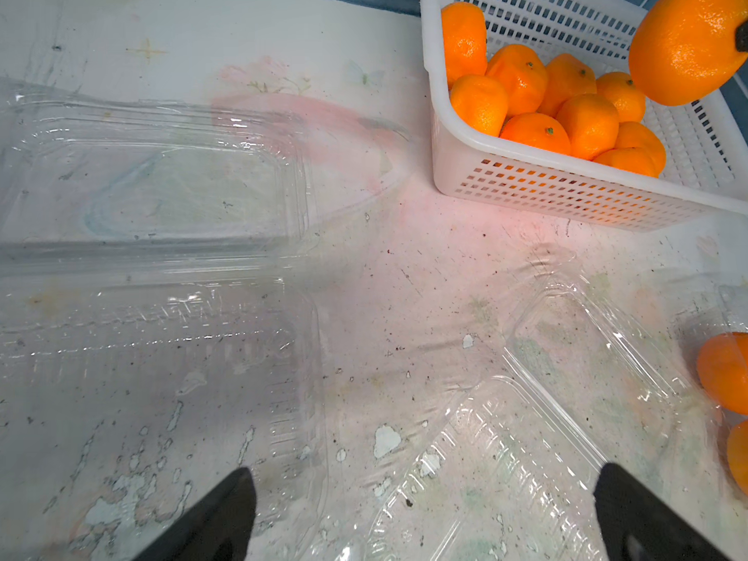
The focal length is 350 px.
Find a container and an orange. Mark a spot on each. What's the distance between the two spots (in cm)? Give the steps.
Container: pixel (132, 333), depth ≈ 22.4 cm
Orange: pixel (683, 59), depth ≈ 24.1 cm
Gap in the image plane ≈ 40.7 cm
Depth gap = 24.1 − 22.4 = 1.7 cm
Distance = √(gap in the image plane² + depth gap²) = √(40.7² + 1.7²) = 40.7 cm
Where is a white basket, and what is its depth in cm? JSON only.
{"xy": [549, 12], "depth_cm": 41.0}
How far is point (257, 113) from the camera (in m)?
0.317
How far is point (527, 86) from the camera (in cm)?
36.4
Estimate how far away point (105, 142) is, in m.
0.265
